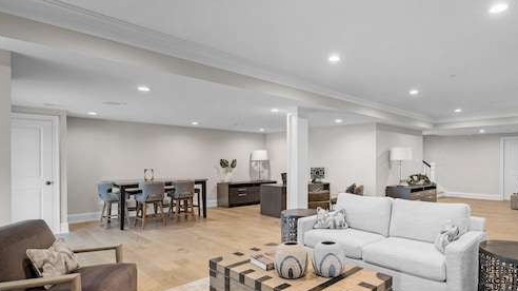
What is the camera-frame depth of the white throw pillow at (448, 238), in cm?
263.7
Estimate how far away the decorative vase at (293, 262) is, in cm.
215.0
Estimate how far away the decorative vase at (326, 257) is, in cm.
216.6
